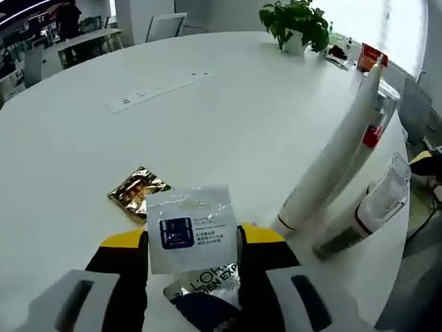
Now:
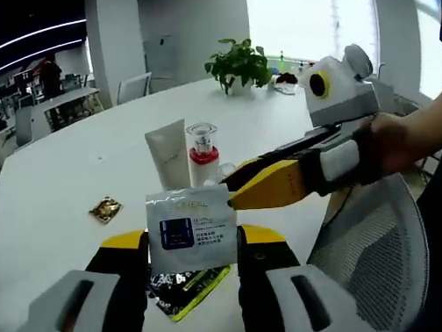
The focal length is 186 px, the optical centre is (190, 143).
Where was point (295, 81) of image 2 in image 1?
[344, 57]
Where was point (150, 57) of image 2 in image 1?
[179, 5]
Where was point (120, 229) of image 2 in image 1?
hidden
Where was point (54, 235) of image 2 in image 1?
[47, 234]
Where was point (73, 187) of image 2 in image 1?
[80, 145]
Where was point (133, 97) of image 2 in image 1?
[165, 35]
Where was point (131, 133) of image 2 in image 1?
[171, 72]
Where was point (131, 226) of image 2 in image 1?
hidden
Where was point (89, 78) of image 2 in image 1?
[111, 21]
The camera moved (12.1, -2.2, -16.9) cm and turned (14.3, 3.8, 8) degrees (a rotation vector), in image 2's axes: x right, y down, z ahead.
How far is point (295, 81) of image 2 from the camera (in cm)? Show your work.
Same point in image 1: (344, 57)
Lens distortion: too large to triangulate
Depth ≈ 127.3 cm
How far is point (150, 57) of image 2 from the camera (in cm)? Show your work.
Same point in image 1: (179, 5)
Lens distortion: too large to triangulate
Depth ≈ 356.1 cm
